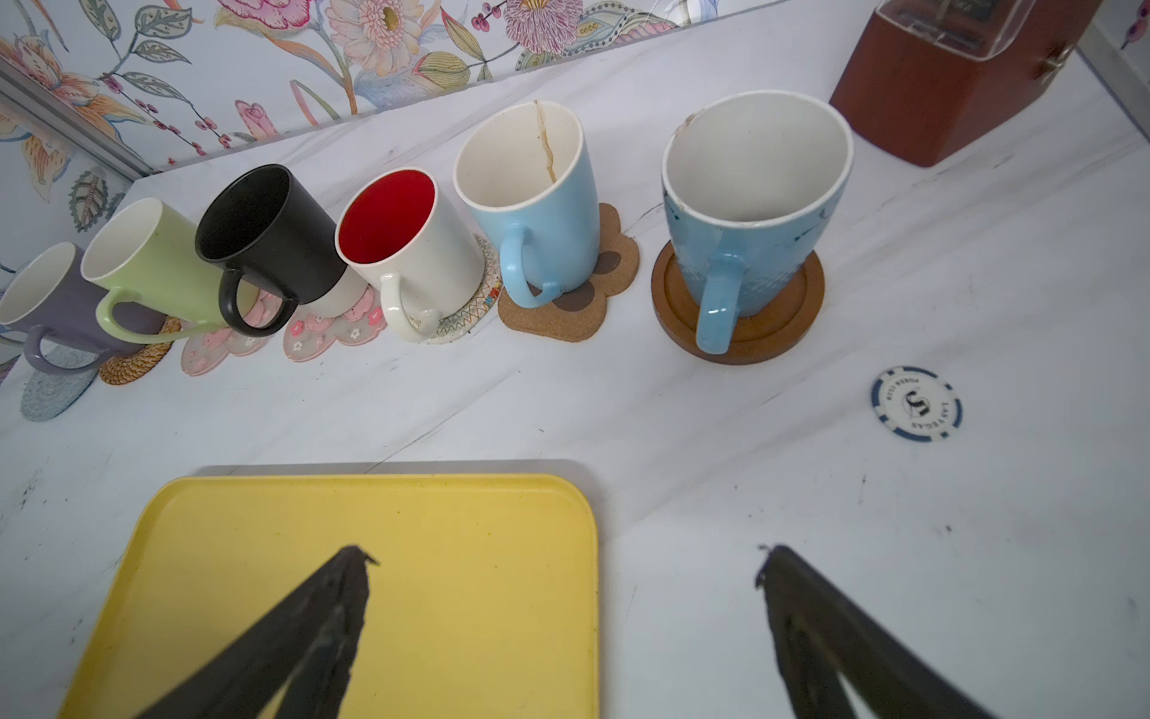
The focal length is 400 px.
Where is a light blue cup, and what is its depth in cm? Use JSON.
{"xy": [760, 156], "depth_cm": 22.3}
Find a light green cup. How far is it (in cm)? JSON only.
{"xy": [141, 260], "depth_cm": 33.1}
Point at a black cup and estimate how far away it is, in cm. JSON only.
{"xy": [265, 233], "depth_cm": 29.2}
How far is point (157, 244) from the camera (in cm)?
33.6
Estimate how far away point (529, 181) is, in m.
0.294
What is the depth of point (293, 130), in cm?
60.9
